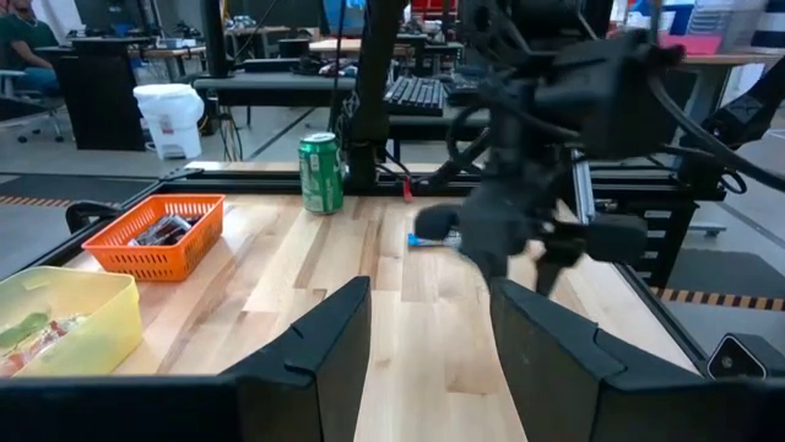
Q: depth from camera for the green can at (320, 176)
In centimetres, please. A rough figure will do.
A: 62 centimetres.
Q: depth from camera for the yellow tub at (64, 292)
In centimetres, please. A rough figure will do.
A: 40 centimetres.
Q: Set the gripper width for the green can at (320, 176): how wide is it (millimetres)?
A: Approximately 61 millimetres.
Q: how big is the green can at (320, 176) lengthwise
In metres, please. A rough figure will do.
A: It comes to about 0.12 metres.
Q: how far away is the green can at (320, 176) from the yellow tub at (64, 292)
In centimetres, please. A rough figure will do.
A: I'd say 34 centimetres.
